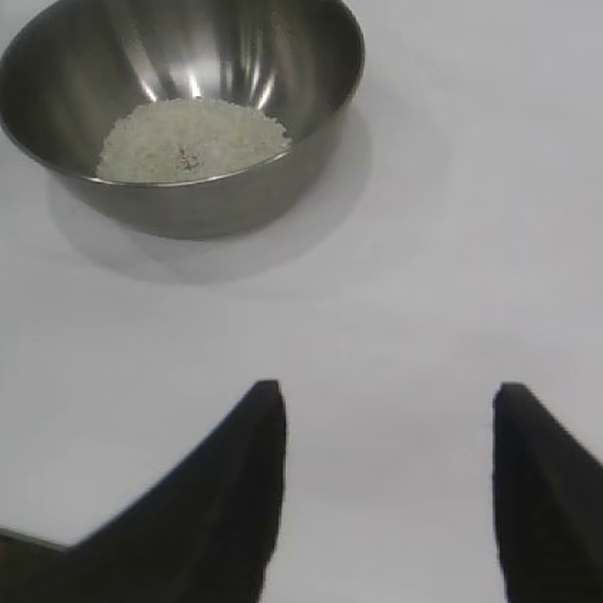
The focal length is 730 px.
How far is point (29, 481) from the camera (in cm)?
26.6
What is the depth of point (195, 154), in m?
0.372
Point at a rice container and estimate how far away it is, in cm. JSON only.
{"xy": [180, 86], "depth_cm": 39.6}
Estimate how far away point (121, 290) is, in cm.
32.1
